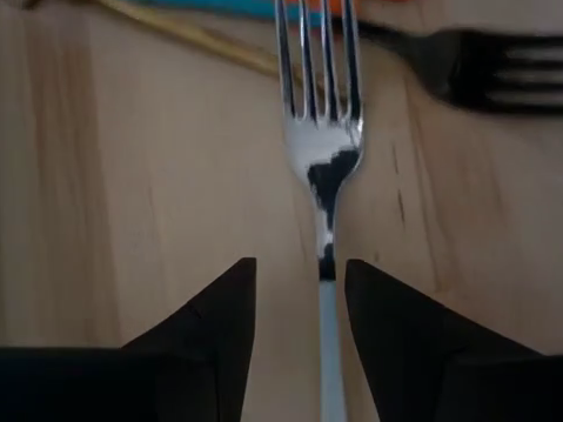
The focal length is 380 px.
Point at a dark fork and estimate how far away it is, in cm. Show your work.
Position in the image: (462, 61)
Opposite edges: (500, 112), (503, 34)
Apparent size = sqrt((503 - 500)**2 + (112 - 34)**2) = 78 px
True size ~ 2.3 cm
Distance from the camera = focal length * true size / apparent size = 380 * 2.3 / 78 = 11.2 cm
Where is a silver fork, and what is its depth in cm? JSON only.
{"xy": [323, 133], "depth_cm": 12.4}
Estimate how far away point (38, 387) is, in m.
0.034
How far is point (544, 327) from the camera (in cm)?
11.0
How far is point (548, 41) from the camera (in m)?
0.113
